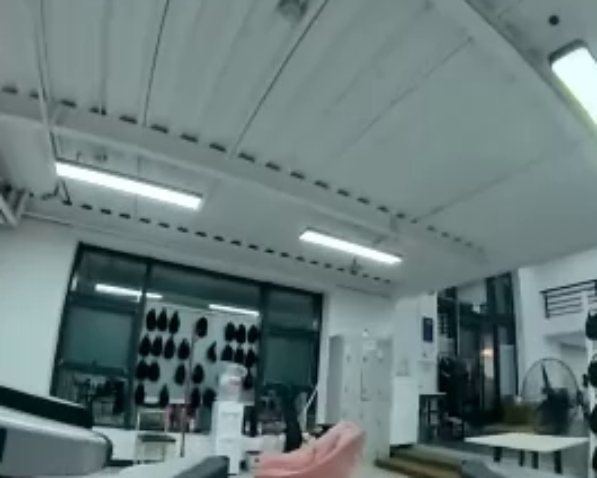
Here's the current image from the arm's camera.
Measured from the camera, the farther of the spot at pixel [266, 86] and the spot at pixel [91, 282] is the spot at pixel [91, 282].
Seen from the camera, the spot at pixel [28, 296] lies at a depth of 3.5 metres.
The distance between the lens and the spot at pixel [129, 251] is 4.3 metres.
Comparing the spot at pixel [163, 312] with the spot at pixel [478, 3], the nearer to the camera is the spot at pixel [478, 3].
